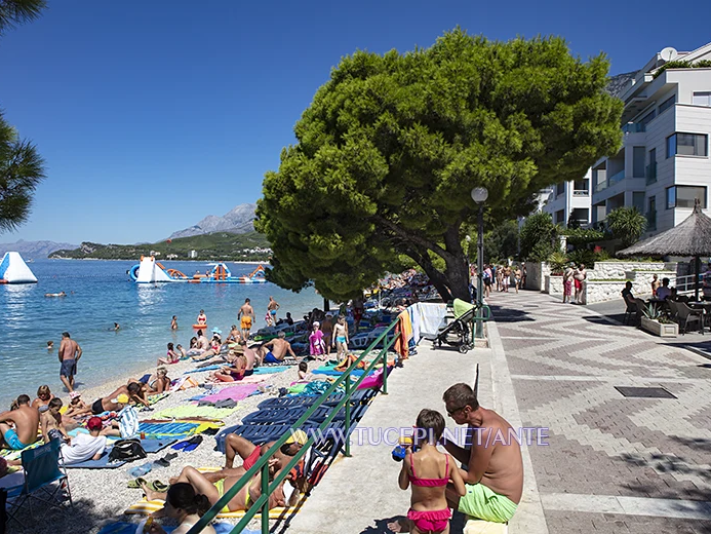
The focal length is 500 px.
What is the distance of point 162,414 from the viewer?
9859mm

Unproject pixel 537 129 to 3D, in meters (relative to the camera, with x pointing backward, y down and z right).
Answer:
(-14.29, -3.97, 5.27)

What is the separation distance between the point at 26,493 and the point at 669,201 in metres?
30.7

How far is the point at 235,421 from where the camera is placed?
29.8ft

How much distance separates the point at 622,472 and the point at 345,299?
487 inches

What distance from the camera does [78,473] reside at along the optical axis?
23.2ft

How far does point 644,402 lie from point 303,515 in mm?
5679

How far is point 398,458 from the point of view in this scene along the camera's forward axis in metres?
4.16

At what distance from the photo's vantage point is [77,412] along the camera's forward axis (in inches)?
419

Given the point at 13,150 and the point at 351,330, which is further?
the point at 351,330

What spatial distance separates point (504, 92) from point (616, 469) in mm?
11730

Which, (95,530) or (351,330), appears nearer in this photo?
(95,530)

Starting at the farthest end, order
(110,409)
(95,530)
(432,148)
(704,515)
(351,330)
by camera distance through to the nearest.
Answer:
(351,330), (432,148), (110,409), (95,530), (704,515)

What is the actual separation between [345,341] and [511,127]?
7.63 metres

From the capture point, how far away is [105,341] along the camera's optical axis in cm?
2617

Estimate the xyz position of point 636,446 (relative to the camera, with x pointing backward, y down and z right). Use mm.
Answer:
(-5546, 2018, 3172)

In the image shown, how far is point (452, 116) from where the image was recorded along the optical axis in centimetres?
1360

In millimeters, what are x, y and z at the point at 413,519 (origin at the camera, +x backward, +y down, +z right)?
(-3169, 1612, 376)

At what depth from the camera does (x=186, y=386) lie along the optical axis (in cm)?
1242

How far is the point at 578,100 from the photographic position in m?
14.3

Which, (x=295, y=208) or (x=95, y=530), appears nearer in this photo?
(x=95, y=530)

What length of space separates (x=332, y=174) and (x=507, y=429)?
1073 centimetres

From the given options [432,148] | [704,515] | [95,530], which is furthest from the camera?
[432,148]
